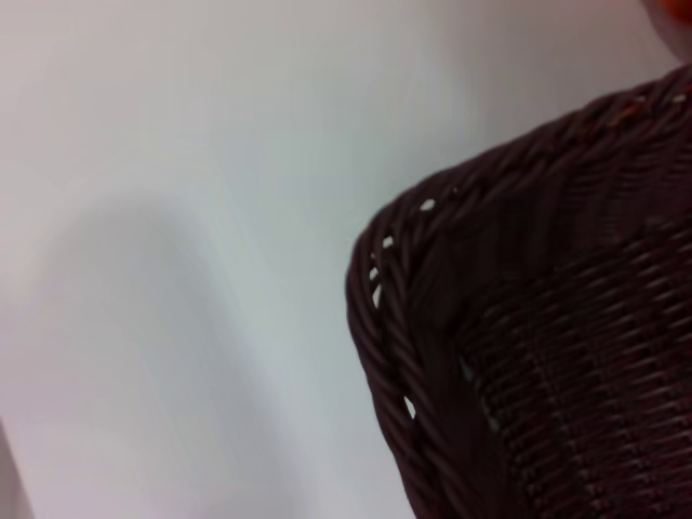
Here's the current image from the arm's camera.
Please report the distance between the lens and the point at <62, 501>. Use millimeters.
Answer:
278 millimeters
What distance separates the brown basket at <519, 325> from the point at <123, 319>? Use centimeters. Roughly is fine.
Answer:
17 centimeters
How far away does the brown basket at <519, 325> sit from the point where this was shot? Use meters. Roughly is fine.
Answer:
0.26 meters
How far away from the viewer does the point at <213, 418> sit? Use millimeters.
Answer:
276 millimeters
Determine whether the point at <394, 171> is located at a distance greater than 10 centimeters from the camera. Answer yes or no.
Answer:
yes
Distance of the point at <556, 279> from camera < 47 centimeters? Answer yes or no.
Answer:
yes
